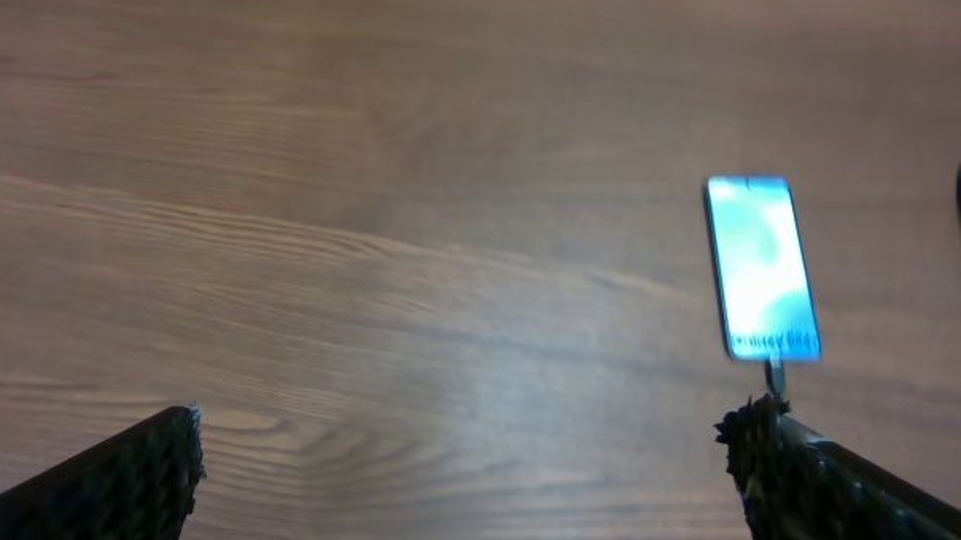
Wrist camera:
Prompt: What is the lateral distance, with direction, from the gripper tips to the phone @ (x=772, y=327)?
Response: About 26.3 cm to the right.

Prompt: remaining fingertip advance to the phone?
Response: I'd say 28.4 cm.

